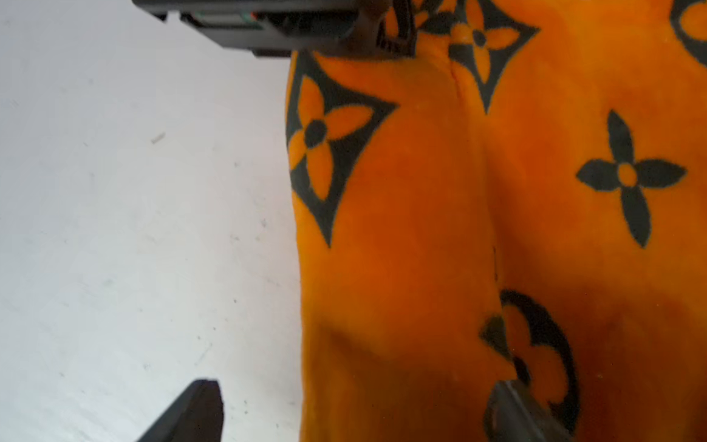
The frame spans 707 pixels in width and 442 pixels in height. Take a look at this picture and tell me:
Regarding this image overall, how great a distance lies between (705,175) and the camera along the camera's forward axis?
191mm

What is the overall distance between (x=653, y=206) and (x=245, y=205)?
19.0 cm

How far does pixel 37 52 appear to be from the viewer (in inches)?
8.32

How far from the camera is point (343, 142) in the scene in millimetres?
141

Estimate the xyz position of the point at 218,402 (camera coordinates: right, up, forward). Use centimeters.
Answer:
(-3.2, -3.9, 10.1)

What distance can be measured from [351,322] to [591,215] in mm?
126

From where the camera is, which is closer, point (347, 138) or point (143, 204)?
point (347, 138)

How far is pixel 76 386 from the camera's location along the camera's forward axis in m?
0.18

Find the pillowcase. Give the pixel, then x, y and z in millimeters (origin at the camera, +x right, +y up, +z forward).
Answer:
(651, 185), at (138, 17, 190)

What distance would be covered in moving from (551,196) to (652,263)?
4.9cm

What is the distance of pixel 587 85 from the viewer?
0.20m

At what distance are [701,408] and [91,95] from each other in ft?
0.99

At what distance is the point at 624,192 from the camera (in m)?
0.19

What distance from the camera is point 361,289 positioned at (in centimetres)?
13.1

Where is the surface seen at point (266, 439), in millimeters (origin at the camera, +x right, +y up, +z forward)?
(-36, -82, 180)

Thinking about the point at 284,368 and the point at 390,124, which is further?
the point at 284,368

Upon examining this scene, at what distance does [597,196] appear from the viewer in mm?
188

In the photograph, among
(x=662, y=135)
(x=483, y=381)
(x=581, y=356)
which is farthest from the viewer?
(x=662, y=135)
